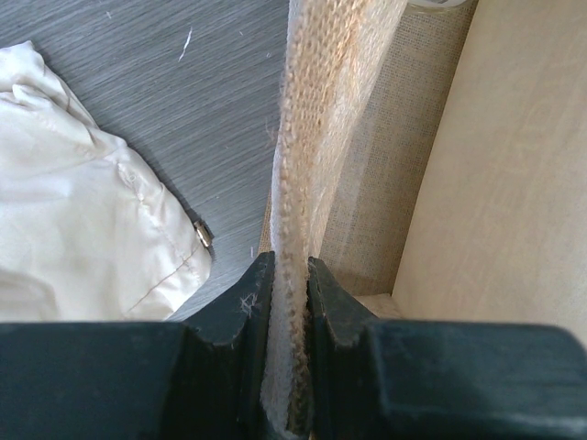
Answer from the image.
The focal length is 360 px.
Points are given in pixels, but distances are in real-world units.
The Euclidean distance from point x=466, y=237 to point x=304, y=360 measures 0.193 m.
In camera coordinates, point x=530, y=307 has a depth of 0.195 m.
A straight line from point x=151, y=106 to point x=270, y=30 would be 0.107 m long.
The distance of point x=189, y=197 from point x=530, y=307 is about 0.251 m.
